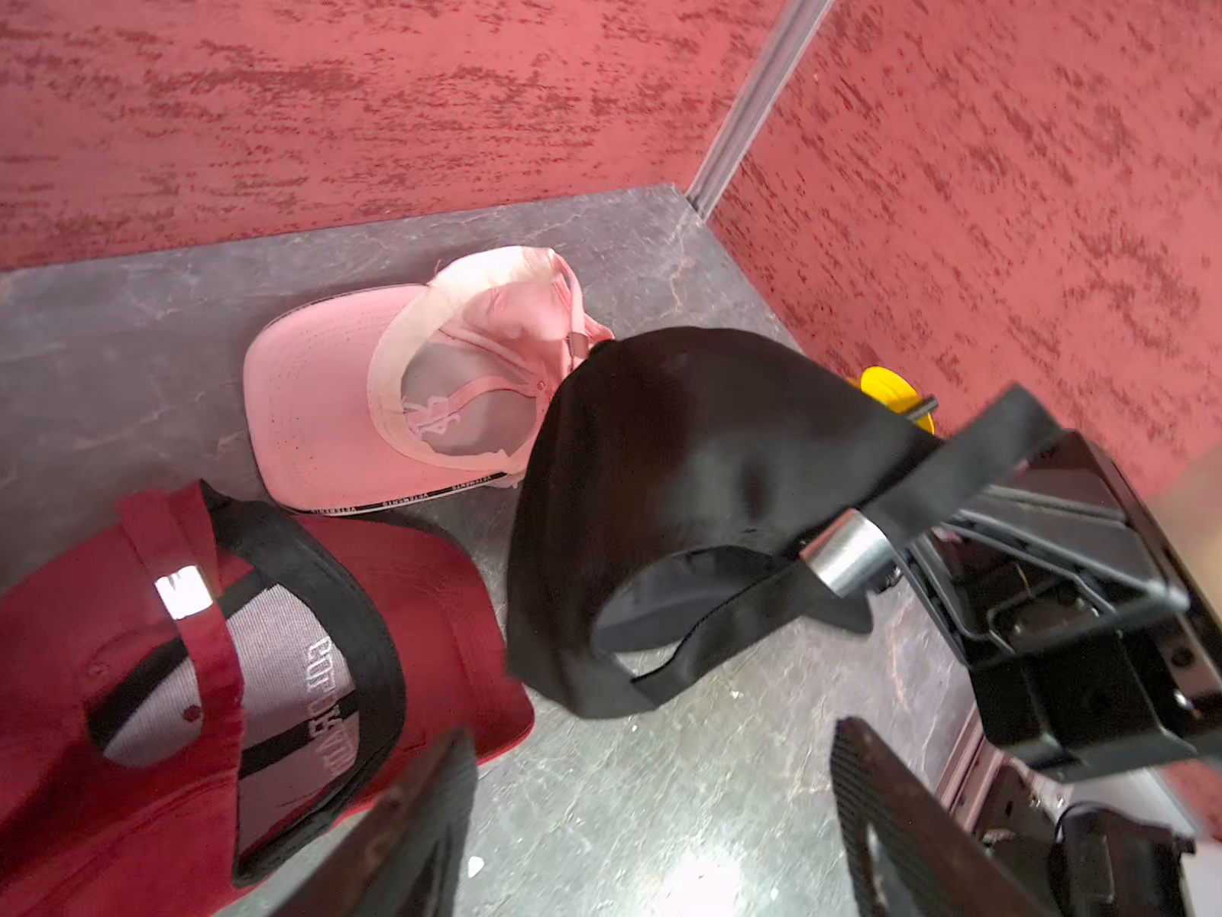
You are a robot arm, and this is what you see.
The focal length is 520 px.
If the buckle slid sideways at a constant speed, which way, right or left, would get it out of the photo sooner?
Right.
Suppose the pink cap seen at <321, 413> was accidentally set down in the buckle's spot. To return it, should it go left or right in this view?
Left.
Dragging a cursor across the photo from the left edge to the right edge, which would it pass first, the red cap seen at <44, 714> or the pink cap seen at <321, 413>?
The red cap.
To bring the camera into contact with one of the buckle or the pink cap seen at <321, 413>, which needs more travel?
The pink cap.
